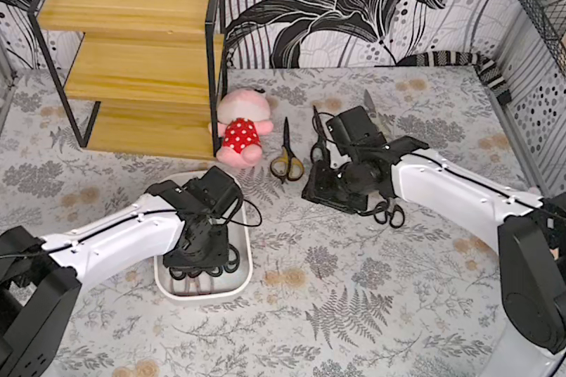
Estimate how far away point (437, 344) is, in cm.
83.7
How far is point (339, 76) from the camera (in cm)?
123.4
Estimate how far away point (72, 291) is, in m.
0.464
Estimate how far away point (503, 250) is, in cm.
49.9
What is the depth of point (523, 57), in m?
1.176
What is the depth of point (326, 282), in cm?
90.7
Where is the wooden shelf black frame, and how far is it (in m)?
(133, 47), 1.064 m
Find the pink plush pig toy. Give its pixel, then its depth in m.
(243, 114), 1.079 m
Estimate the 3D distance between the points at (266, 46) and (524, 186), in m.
0.622
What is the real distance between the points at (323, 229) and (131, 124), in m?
0.458
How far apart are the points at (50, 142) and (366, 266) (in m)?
0.692
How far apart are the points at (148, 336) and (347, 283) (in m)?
0.356
